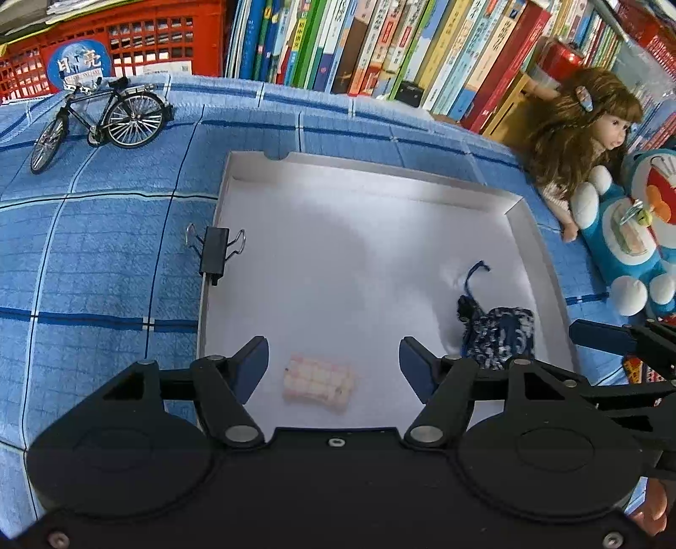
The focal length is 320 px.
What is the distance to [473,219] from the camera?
29.8 cm

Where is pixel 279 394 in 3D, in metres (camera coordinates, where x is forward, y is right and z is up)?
(0.181, -0.035, -0.079)

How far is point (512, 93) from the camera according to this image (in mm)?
344

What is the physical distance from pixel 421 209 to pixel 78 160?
0.345 meters

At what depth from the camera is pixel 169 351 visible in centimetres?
17.9

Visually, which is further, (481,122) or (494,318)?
(481,122)

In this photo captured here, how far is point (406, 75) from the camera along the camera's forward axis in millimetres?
368

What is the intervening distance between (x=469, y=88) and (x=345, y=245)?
1.095ft

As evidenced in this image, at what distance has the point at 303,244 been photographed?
0.233 m

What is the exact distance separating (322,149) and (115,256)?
0.217 meters

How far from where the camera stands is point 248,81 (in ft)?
0.973

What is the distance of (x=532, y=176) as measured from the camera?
0.379m

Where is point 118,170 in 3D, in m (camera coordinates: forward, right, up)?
(0.230, -0.199, 0.087)

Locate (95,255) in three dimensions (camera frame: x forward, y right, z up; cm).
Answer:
(18.9, -18.3, 0.8)

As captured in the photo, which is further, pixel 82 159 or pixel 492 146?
pixel 492 146

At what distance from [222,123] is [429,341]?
0.283 m

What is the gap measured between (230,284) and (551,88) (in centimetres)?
46.8

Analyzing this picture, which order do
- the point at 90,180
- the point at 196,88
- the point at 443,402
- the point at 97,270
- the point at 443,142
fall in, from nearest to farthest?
1. the point at 443,402
2. the point at 97,270
3. the point at 90,180
4. the point at 196,88
5. the point at 443,142

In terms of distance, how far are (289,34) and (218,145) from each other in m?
0.152

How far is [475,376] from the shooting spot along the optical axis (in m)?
0.083

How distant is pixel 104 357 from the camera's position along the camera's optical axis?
0.530 ft

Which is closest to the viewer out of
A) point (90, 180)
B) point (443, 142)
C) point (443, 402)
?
point (443, 402)

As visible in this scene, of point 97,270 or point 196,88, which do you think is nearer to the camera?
point 97,270
